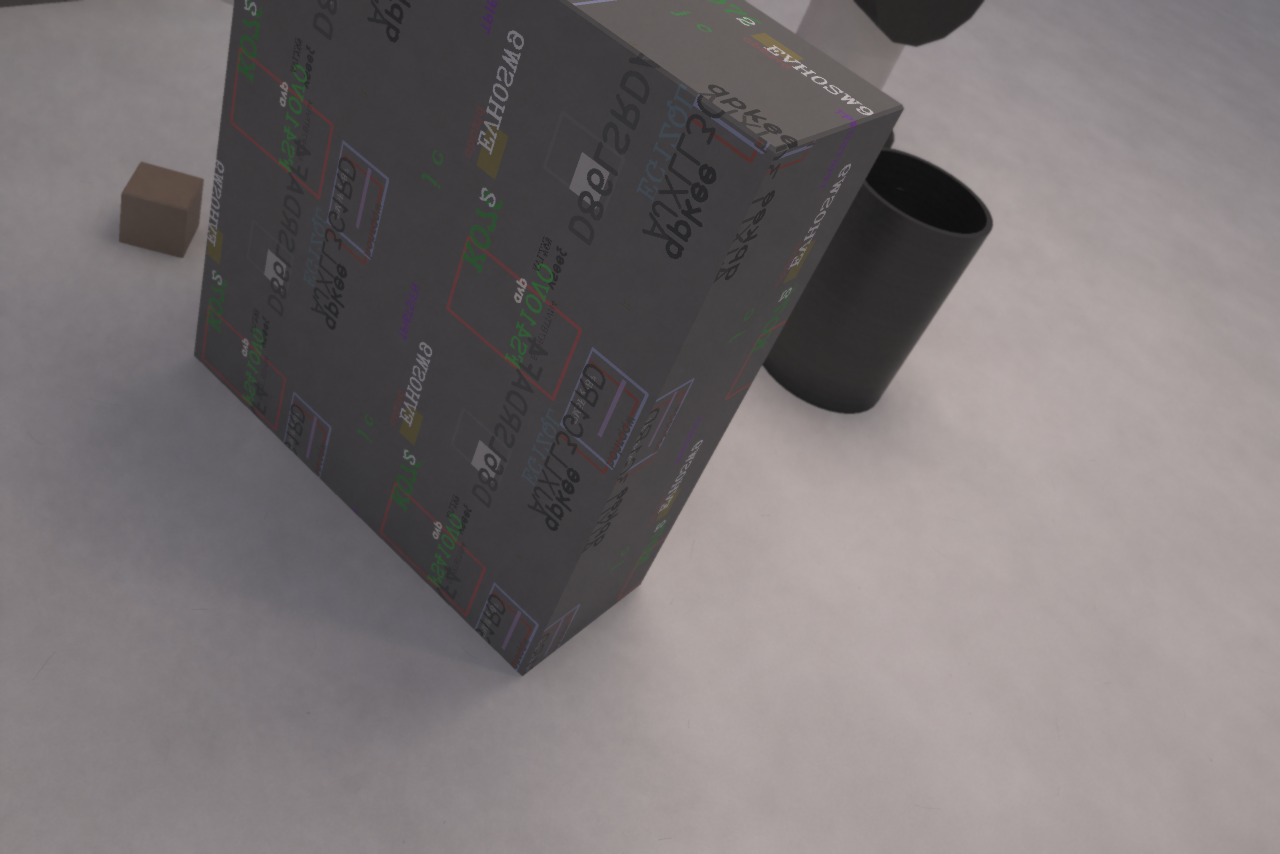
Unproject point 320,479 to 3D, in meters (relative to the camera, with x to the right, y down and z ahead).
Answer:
(-0.112, 0.018, 0.385)

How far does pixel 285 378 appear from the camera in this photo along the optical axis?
0.374 meters

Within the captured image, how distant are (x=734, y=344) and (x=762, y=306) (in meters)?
0.013

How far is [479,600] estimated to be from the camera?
0.353m

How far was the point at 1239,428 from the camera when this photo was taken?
2.162 ft

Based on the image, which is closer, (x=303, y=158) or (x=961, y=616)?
(x=303, y=158)

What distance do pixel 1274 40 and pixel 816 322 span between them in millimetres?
1457

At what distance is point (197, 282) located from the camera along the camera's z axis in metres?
0.435

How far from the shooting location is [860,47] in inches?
25.79

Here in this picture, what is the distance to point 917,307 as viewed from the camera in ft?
1.592

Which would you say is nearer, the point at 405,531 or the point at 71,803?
the point at 71,803

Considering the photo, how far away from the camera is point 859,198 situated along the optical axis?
468mm

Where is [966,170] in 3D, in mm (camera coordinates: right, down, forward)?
(239, -188, 805)

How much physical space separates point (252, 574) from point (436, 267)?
0.119m

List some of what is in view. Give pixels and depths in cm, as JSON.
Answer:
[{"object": "mug", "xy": [878, 283], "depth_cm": 47.6}]

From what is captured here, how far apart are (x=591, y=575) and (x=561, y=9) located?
166 mm

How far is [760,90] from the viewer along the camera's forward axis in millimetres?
251

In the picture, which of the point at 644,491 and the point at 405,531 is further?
the point at 405,531
